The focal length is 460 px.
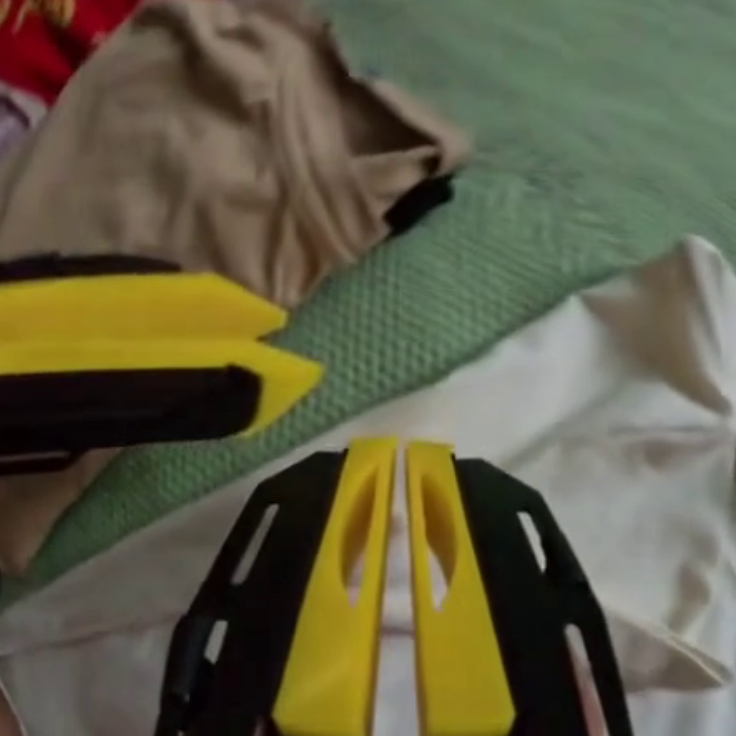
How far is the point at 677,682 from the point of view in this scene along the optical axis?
152 mm

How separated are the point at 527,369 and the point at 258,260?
13.1cm

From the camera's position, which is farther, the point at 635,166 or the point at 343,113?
the point at 635,166

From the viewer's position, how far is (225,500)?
0.217 metres

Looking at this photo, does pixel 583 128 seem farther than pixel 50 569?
Yes

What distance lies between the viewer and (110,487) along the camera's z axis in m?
0.237

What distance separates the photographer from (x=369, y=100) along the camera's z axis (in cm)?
21.0

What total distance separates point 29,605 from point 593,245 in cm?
40.8

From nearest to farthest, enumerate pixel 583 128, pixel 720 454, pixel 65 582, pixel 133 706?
pixel 720 454, pixel 133 706, pixel 65 582, pixel 583 128

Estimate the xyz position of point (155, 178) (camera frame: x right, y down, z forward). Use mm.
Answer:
(-108, -99, 220)

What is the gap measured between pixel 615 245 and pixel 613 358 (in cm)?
6.8

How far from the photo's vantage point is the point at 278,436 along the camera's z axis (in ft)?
0.729

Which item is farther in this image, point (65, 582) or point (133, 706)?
point (65, 582)

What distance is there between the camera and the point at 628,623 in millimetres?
167

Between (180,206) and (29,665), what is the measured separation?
0.310 m

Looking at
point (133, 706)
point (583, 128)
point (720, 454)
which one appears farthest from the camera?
point (583, 128)

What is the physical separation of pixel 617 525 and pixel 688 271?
13.3cm

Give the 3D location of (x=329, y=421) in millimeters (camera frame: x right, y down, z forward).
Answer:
(-18, 24, 221)

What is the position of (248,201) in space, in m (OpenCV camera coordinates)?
(-0.054, -0.076, 0.204)

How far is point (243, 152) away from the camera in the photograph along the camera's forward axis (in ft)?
0.697

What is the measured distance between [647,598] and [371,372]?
0.170m

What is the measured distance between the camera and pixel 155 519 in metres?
0.226

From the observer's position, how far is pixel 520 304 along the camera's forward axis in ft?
0.740
